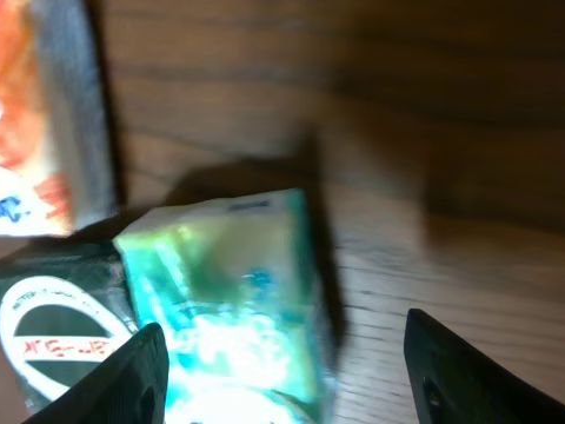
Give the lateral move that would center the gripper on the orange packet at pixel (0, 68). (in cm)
left 7.3

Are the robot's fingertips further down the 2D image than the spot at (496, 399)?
no

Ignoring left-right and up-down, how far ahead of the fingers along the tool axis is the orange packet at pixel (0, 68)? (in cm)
3.4

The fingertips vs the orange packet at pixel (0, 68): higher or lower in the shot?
lower

